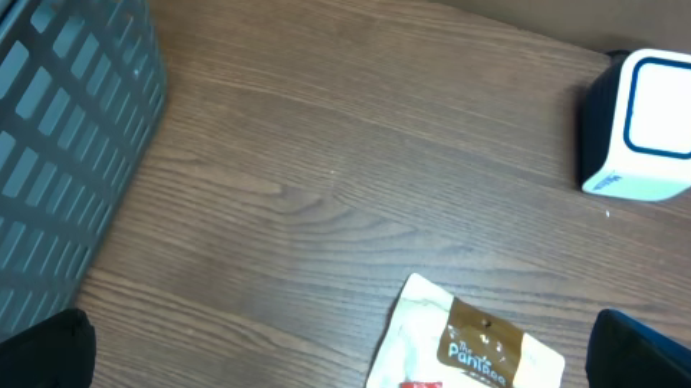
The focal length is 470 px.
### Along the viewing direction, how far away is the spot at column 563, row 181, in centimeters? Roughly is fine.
47 centimeters

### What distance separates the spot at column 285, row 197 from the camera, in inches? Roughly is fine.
17 inches

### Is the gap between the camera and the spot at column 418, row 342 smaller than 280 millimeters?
No

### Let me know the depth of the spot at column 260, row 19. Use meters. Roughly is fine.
0.48 meters

